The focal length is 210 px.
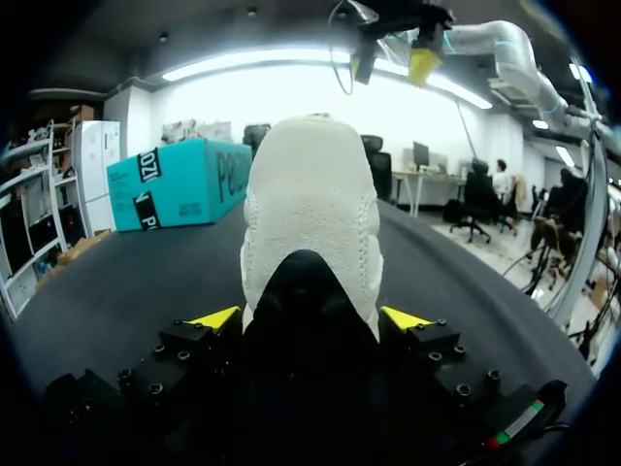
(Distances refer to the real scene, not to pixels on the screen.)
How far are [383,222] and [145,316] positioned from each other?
355 mm

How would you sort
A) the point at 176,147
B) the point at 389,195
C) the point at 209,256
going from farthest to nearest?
the point at 389,195
the point at 176,147
the point at 209,256

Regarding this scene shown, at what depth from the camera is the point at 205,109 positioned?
7.951 ft

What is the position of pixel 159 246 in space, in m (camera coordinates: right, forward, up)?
(-0.235, 0.255, -0.012)

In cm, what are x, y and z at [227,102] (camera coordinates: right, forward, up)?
(-126.9, 243.0, 206.6)

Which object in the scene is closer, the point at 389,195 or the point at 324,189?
the point at 324,189

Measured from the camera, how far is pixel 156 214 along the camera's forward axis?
0.318 metres

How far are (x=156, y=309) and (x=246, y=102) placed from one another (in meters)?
3.232

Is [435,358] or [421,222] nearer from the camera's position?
[435,358]

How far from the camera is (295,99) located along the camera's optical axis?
8.242 feet

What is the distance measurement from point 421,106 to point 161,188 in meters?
3.857

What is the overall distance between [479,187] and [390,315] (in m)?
3.295

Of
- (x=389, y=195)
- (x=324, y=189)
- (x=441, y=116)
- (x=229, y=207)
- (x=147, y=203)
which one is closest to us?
(x=324, y=189)

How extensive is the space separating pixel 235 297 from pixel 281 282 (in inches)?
4.03

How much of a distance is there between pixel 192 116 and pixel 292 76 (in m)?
1.682

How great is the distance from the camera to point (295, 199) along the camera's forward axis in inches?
3.25

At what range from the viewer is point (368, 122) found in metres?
2.707

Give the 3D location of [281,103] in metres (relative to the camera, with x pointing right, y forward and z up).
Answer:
(-0.427, 2.518, 1.977)

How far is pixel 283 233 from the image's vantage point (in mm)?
83

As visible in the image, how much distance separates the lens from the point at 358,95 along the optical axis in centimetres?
253.8

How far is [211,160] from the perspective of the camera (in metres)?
0.321

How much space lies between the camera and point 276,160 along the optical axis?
0.083 metres

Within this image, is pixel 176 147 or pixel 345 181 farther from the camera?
pixel 176 147
